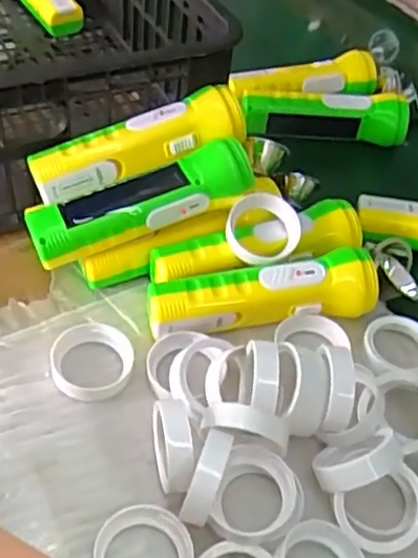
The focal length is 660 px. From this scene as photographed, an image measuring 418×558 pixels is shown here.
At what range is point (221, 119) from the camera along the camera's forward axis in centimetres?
48.6

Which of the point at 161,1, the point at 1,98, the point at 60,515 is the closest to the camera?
the point at 60,515

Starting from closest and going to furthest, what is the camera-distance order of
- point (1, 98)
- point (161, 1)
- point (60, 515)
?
point (60, 515), point (1, 98), point (161, 1)

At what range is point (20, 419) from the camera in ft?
1.36

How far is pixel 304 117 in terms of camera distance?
60.7 cm

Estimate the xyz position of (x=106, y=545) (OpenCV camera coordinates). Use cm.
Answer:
(-5.6, 14.7, 36.7)

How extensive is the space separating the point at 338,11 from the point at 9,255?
1.930ft

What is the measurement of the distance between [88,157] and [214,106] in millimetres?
98

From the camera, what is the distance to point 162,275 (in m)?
0.46

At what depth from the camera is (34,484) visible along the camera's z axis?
387 mm

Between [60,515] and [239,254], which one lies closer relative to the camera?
[60,515]

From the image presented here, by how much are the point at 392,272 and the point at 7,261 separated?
0.29m

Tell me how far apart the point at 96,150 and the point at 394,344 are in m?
0.26

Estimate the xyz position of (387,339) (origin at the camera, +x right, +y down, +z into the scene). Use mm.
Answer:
(128, 44, 475)

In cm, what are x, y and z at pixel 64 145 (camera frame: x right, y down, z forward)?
(-10.4, -9.6, 47.8)

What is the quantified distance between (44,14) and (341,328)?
446 millimetres

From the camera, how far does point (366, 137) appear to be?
61.4 centimetres

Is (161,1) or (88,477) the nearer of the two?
(88,477)

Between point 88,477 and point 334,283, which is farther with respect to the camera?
point 334,283

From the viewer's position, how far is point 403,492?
15.63 inches

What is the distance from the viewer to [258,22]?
955 mm

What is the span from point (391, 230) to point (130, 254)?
0.684 feet

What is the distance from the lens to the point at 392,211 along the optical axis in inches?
20.73
